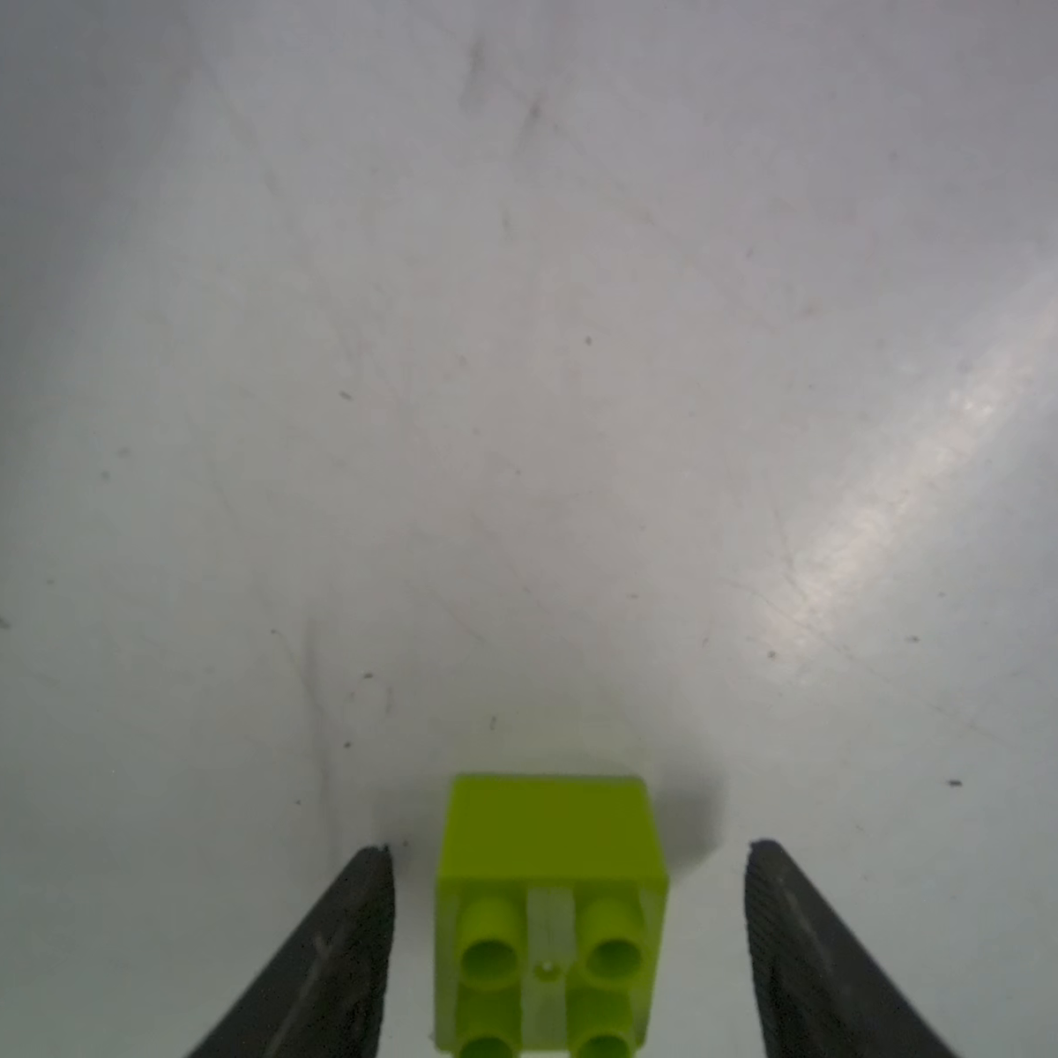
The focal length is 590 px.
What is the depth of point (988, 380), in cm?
7.8
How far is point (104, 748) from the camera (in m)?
0.083
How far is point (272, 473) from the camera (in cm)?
7.4
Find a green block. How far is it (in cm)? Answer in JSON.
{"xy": [553, 872], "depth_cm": 7.3}
